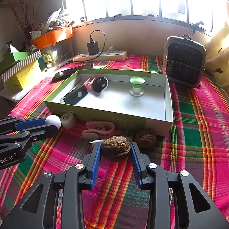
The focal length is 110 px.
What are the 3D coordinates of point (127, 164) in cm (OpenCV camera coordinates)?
(1.8, 6.5, 13.2)

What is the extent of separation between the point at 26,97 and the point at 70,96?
252 mm

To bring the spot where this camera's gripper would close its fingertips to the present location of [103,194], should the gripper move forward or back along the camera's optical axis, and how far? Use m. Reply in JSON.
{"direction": "back", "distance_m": 0.022}

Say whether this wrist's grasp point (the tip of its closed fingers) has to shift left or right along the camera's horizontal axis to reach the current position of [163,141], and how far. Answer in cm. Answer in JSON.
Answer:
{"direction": "right", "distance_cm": 7.3}

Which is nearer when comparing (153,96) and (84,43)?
(153,96)

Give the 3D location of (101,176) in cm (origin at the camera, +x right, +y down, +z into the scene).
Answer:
(-1.6, 8.0, 12.2)

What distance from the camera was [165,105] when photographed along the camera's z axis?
0.194 m

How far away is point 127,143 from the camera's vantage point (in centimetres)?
10.8

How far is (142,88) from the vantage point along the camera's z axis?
9.63 inches

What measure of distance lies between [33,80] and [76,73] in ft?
1.080

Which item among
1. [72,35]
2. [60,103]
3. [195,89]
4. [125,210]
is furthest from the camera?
[72,35]

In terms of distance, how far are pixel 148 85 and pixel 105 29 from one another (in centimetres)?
46.2

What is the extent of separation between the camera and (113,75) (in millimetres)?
265

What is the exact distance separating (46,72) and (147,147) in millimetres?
565

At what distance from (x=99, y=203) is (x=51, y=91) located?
12.56 inches

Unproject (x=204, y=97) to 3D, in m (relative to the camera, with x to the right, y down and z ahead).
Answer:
(0.243, -0.049, 0.216)

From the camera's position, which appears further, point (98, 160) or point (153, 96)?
point (153, 96)

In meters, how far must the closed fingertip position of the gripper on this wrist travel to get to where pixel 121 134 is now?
0.040

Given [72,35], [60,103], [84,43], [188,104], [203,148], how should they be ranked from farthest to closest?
[84,43]
[72,35]
[188,104]
[60,103]
[203,148]

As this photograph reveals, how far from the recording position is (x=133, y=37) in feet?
1.447

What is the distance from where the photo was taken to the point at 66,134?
0.174 m

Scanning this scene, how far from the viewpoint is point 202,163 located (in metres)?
0.111

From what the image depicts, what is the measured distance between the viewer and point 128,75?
9.91 inches

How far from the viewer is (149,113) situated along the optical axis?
0.189 meters

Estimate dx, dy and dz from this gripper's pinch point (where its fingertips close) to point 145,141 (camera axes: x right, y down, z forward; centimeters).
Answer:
(3.8, -0.7, 0.3)

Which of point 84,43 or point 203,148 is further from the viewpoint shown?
point 84,43
